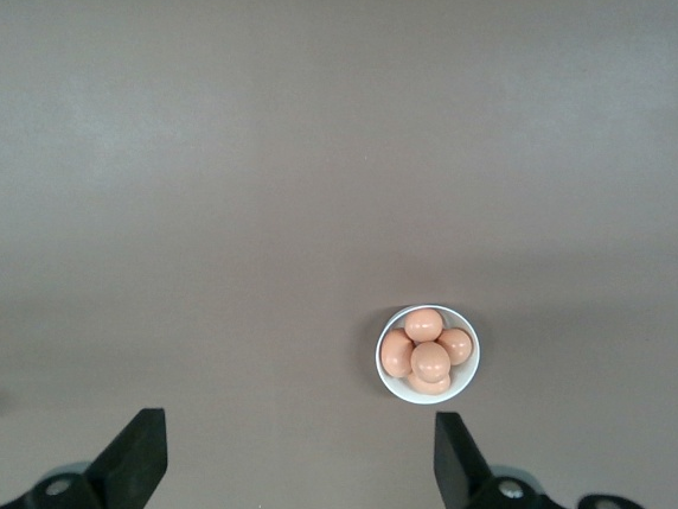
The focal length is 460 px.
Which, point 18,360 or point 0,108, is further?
point 18,360

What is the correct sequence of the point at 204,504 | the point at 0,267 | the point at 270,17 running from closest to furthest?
the point at 270,17 → the point at 0,267 → the point at 204,504

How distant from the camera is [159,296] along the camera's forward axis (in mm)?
549

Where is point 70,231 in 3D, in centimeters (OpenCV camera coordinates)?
(-31.7, -2.7, 53.4)

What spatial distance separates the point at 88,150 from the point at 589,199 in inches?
23.06

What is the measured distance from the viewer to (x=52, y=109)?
0.511 m

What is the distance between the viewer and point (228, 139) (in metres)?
0.521

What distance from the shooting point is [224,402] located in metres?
0.572

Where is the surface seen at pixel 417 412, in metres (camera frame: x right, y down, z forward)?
(0.099, 0.199, 0.580)

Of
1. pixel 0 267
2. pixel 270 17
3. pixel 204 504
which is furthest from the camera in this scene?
pixel 204 504

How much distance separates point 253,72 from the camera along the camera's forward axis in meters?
0.509

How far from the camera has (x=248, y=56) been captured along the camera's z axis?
50.6cm

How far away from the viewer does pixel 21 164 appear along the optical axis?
0.520m

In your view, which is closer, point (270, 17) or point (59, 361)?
point (270, 17)

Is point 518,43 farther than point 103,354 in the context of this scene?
No

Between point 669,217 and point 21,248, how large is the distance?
77.1 cm

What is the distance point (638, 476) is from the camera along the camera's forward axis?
597 mm

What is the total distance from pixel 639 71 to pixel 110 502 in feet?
2.057

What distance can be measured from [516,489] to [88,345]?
57.6 cm

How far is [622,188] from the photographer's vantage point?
0.538 metres

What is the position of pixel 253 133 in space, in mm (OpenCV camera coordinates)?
(-98, -138, 520)

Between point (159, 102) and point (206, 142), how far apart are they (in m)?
0.068

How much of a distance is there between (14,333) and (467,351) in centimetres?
54.4
